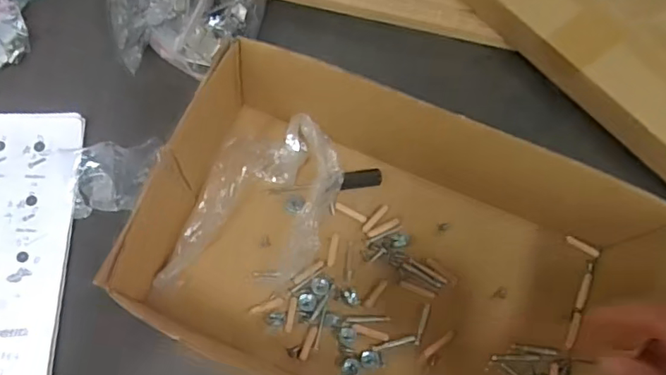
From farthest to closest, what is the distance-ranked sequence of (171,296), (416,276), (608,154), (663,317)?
(608,154), (416,276), (171,296), (663,317)

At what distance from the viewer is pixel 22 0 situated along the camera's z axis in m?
0.51

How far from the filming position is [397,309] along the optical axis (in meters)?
0.45

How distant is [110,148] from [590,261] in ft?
1.33

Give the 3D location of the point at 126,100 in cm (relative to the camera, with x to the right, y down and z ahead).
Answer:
(-19.3, -8.1, 50.5)

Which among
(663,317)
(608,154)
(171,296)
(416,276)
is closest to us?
(663,317)

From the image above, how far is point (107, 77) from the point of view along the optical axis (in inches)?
19.94

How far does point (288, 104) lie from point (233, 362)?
0.706 feet

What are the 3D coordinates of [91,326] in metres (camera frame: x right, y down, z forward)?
(-0.194, 0.112, 0.425)

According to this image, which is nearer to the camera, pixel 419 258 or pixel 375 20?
pixel 419 258

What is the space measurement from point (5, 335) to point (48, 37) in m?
0.28

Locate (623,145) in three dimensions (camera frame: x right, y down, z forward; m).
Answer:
(0.243, -0.035, 0.510)

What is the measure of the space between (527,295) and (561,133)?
162 millimetres

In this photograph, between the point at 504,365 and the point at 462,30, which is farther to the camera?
the point at 462,30

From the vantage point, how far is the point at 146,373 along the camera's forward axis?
0.42 meters

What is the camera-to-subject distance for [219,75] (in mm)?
398

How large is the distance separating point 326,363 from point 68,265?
0.22 metres

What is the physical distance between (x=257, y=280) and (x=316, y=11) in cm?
26.0

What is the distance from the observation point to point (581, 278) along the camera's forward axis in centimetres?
47.9

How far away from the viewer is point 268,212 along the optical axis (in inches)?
18.28

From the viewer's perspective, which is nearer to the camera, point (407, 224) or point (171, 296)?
point (171, 296)

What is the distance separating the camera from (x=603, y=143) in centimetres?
52.3

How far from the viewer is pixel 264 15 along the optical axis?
52.8cm
